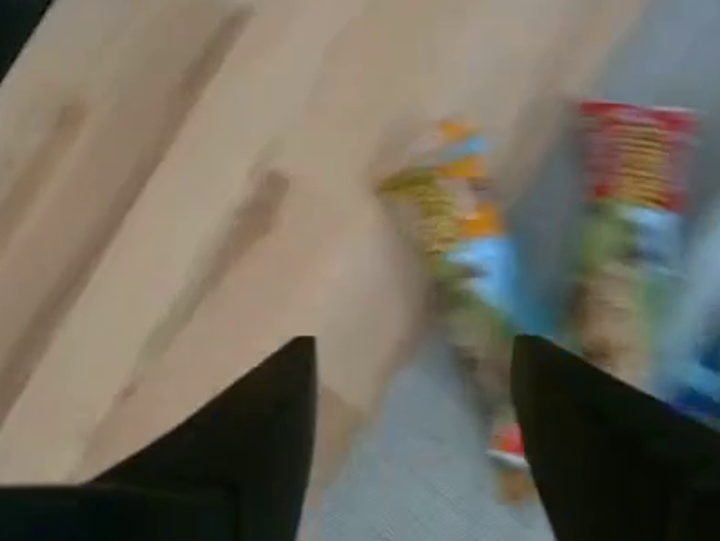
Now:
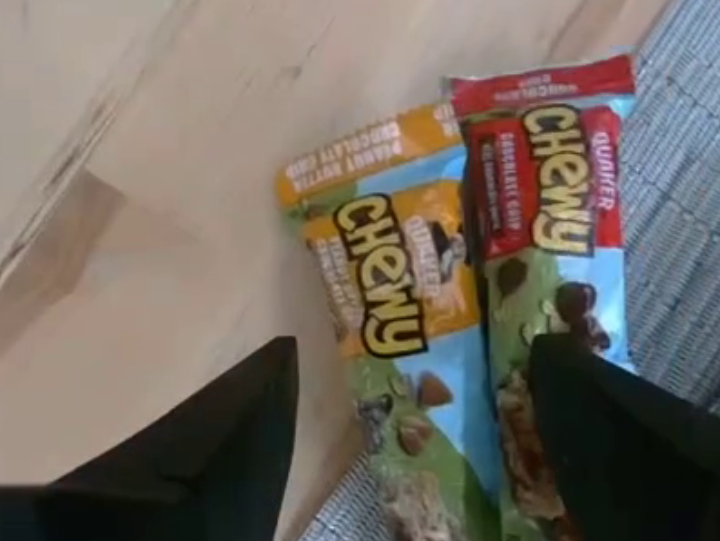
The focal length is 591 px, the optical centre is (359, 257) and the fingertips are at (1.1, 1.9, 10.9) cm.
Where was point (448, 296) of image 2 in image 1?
[481, 219]
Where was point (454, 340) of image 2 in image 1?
[488, 242]
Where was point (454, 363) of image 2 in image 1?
[490, 254]
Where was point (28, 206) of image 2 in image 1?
[240, 191]
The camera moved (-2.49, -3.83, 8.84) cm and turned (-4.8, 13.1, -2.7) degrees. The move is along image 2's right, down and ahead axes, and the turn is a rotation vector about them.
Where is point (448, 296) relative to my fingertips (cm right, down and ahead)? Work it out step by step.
Same point in image 1: (481, 219)
Lens distortion: small
Without the rotation = (481, 219) rotated by (4.8, -13.1, 2.7) degrees = (347, 173)
Disparity in y = 173 - 296 = -123 px
Pixels from centre = 173 - 257 = -84 px
Depth = (focal length · move down - pixels from centre · move ahead) / disparity = (591 · (-3.83) - (-84) · 8.84) / (-123) = (-2263.53 - (-742.56)) / (-123) = -1520.97 / (-123) = 12.4 cm
Right of the camera = (x - centre x) · depth / focal length = (448 - 359) · 12.4 / 591 = 1.9 cm
Down from the camera = (y - centre y) · depth / focal length = (296 - 257) · 12.4 / 591 = 0.8 cm
From the fingertips = (right, down, depth) - fingertips = (1.9, 0.8, 12.4) - (1.1, 1.9, 10.9) = (0.8, -1.1, 1.5) cm
Between the fingers? no
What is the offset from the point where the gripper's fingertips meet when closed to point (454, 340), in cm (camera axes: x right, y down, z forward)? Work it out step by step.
Same point in image 1: (488, 242)
Lens distortion: small
Without the rotation = (488, 242) rotated by (4.8, -13.1, 2.7) degrees = (353, 196)
Disparity in y = 196 - 340 = -144 px
Pixels from centre = 196 - 257 = -61 px
Depth = (focal length · move down - pixels from centre · move ahead) / disparity = (591 · (-3.83) - (-61) · 8.84) / (-144) = (-2263.53 - (-539.24)) / (-144) = -1724.29 / (-144) = 12.0 cm
Right of the camera = (x - centre x) · depth / focal length = (454 - 359) · 12.0 / 591 = 1.9 cm
Down from the camera = (y - centre y) · depth / focal length = (340 - 257) · 12.0 / 591 = 1.7 cm
From the fingertips = (right, down, depth) - fingertips = (1.9, 1.7, 12.0) - (1.1, 1.9, 10.9) = (0.8, -0.2, 1.1) cm
Between the fingers? maybe
